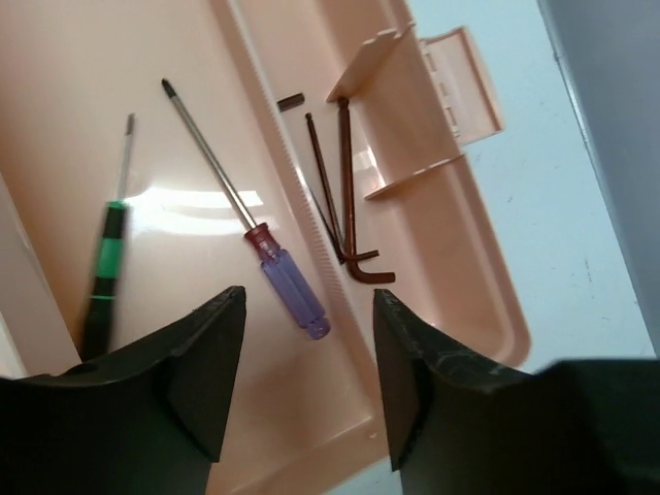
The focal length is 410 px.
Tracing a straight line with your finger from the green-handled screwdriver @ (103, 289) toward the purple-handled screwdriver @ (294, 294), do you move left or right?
right

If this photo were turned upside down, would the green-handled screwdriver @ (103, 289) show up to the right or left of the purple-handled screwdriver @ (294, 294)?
right

